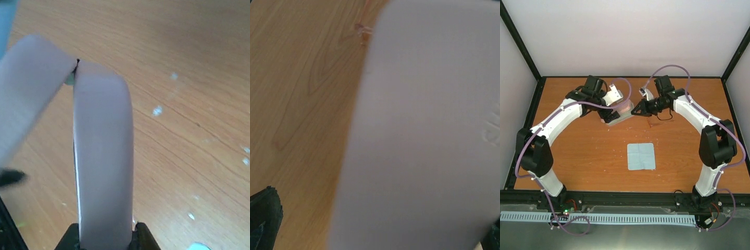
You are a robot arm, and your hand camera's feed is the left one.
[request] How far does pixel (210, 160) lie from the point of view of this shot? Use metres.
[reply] Around 0.250 metres.
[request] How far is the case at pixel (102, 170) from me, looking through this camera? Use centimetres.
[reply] Around 7.0 centimetres.
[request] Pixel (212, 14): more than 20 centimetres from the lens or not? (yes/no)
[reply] Yes.
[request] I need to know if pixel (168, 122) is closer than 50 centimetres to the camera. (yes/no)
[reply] Yes.
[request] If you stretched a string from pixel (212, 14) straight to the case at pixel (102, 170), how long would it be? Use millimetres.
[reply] Around 237 millimetres.
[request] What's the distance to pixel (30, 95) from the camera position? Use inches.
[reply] Around 3.0 inches.
